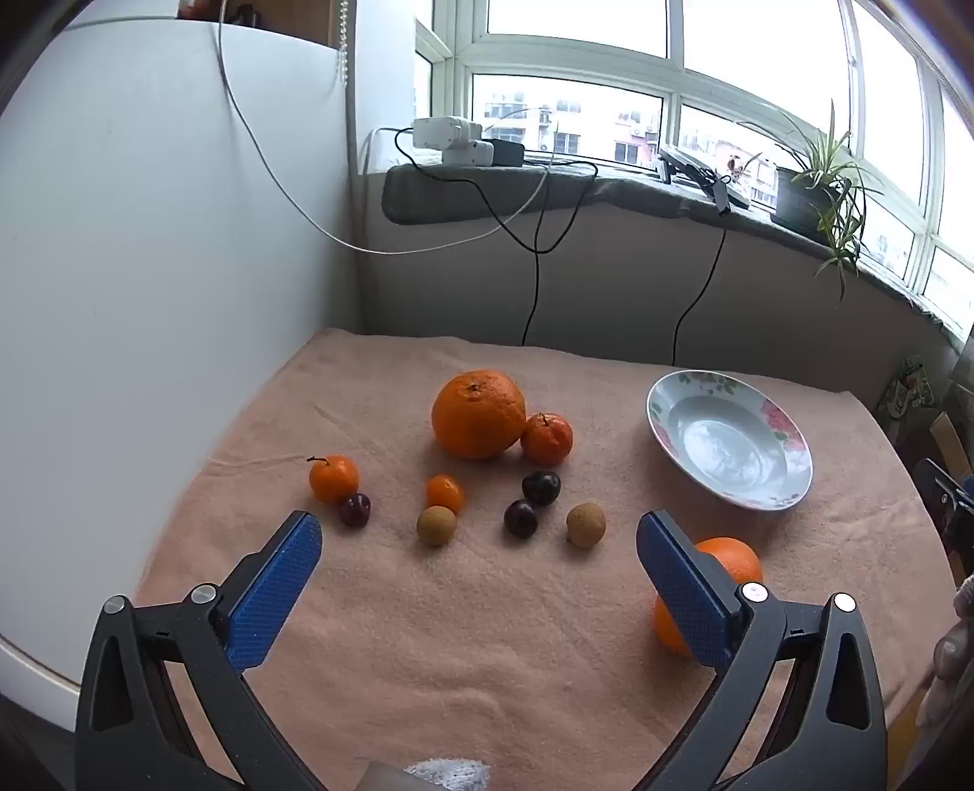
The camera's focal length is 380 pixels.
Distance from the large rough-skinned orange at pixel (x=478, y=415) to the flowered plate at pixel (x=718, y=426), in mm? Spell it out. Two hundred forty-three millimetres
width of the brown fruit at pixel (x=437, y=522), in mm? Spell it out. Twenty-five millimetres
the flowered plate or the brown fruit at pixel (x=437, y=522) nearer to camera The brown fruit
need width of the large rough-skinned orange at pixel (x=478, y=415)
[mm] Spell it out. Sixty-nine millimetres
